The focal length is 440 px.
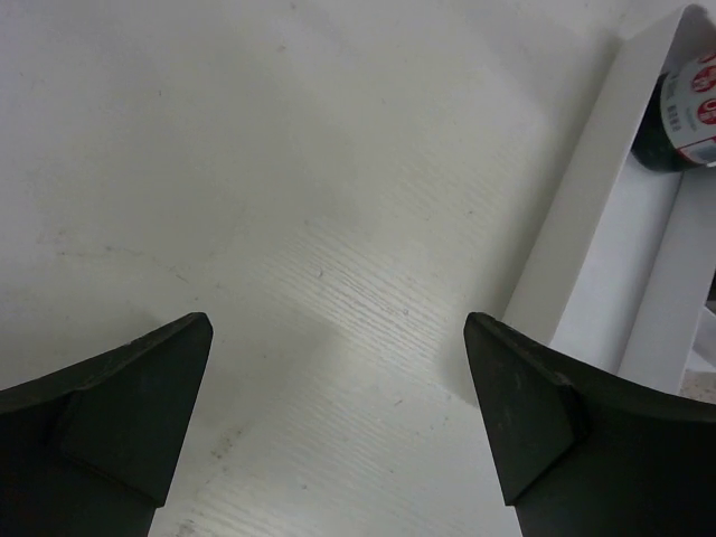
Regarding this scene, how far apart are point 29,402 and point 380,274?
6.44 inches

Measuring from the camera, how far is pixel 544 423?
0.291ft

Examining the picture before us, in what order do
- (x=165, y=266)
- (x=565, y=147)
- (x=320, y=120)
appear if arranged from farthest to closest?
(x=565, y=147) > (x=320, y=120) > (x=165, y=266)

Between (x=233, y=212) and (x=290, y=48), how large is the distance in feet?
0.290

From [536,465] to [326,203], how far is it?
0.152 meters

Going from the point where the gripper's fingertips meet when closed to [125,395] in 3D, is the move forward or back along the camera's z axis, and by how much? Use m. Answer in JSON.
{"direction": "back", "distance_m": 0.052}

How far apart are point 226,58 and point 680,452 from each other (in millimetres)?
218

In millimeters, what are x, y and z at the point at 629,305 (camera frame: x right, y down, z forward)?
(179, 20, 276)

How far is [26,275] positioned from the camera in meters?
0.168

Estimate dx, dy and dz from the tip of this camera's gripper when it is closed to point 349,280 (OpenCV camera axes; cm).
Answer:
(0.5, -1.4, 6.5)

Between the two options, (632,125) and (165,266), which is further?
(632,125)

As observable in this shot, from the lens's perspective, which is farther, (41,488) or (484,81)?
(484,81)

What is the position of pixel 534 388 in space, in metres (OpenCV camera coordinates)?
(0.040, 0.025, 0.093)

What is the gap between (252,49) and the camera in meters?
0.208

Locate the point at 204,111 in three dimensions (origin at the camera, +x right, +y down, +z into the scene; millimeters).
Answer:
(-66, -75, 198)

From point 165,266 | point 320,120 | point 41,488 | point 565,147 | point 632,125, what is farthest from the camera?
point 565,147

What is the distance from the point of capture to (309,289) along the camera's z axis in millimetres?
207

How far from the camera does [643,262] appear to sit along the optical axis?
0.284 m

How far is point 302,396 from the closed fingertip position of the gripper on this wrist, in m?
0.067

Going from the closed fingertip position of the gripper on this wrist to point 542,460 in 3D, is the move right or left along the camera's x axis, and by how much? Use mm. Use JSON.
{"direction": "right", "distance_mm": 45}

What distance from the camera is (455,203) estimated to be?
0.786 ft

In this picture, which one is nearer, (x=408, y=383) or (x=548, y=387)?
(x=548, y=387)

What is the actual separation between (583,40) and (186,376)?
31.7 centimetres

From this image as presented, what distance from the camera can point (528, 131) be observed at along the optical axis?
263 mm

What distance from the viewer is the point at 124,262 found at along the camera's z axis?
0.181 m

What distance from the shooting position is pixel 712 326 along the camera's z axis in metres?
0.268

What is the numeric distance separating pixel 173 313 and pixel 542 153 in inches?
8.94
